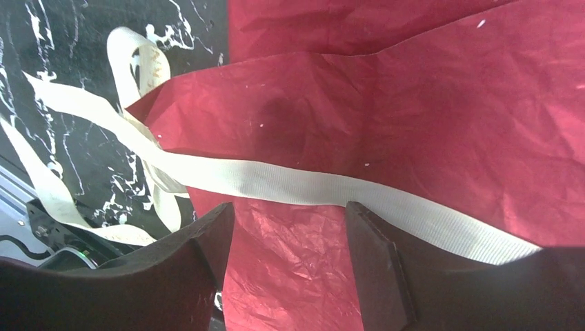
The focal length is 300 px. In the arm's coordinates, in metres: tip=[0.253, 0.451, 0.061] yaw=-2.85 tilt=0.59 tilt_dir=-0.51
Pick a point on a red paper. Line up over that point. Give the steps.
Red paper: pixel (443, 117)
Going straight down, the gripper lands at: (287, 192)
Error right in the image ≈ 0.067 m
Error up in the image ≈ 0.045 m
Image right, in the arm's axes = (cos(yaw), sin(yaw)) = (cos(-2.85), sin(-2.85)) = (-0.958, -0.287)
Image up, in the arm's axes = (-sin(yaw), cos(yaw)) = (0.287, -0.958)
Move = error right × image right + error up × image up = 0.067 × (-0.958, -0.287) + 0.045 × (0.287, -0.958) = (-0.051, -0.062) m
New position = tip + move = (0.253, 0.451) + (-0.051, -0.062) = (0.202, 0.389) m
Distance to move = √((-0.051)² + (-0.062)²) = 0.080 m
Lined up before the move (within 0.02 m)? 0.080 ≥ 0.02, so no
